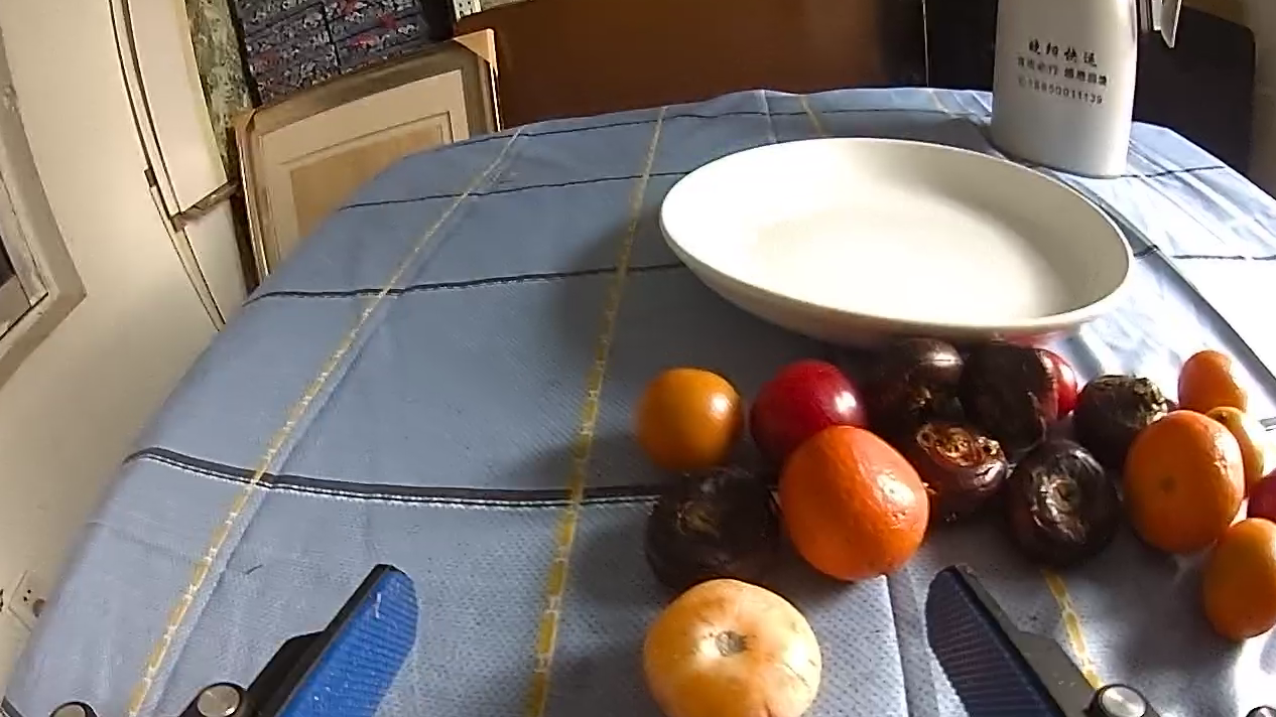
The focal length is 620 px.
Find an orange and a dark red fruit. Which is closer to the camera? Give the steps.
Orange: at (854, 502), depth ≈ 15.6 cm
Dark red fruit: at (808, 397), depth ≈ 19.5 cm
Depths: 15.6 < 19.5
Closer to the camera: orange
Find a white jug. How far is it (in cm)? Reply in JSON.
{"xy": [1066, 11], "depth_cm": 35.5}
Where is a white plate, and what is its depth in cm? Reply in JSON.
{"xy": [854, 243], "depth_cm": 33.2}
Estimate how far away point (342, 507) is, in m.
0.223
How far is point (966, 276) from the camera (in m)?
0.294
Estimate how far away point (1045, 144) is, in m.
0.434
